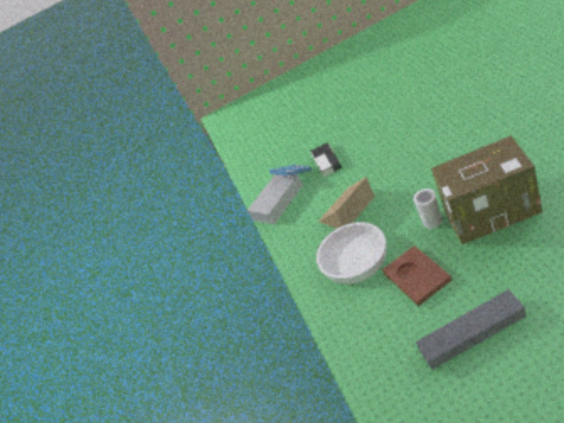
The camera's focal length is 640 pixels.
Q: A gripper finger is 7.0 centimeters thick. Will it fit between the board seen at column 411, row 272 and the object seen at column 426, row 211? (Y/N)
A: N
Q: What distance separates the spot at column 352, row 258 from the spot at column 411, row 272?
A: 10.2 centimeters
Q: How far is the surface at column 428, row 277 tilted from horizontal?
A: 0 deg
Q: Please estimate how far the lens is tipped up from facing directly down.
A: 52 deg
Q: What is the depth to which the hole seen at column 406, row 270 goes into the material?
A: 0.7 centimeters
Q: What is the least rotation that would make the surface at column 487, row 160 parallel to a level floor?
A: 0 deg
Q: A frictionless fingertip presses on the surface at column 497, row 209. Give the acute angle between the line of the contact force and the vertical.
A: 90 deg
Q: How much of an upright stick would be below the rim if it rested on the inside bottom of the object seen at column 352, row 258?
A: 1.6 centimeters
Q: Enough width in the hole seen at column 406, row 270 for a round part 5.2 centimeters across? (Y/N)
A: N
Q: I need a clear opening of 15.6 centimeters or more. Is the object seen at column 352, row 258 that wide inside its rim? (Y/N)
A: N
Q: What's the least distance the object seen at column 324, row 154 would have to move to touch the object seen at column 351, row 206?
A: 5.7 centimeters
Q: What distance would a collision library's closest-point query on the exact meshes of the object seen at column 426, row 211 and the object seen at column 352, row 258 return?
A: 6.2 centimeters
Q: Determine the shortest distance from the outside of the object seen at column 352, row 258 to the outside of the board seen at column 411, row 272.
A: 0.9 centimeters
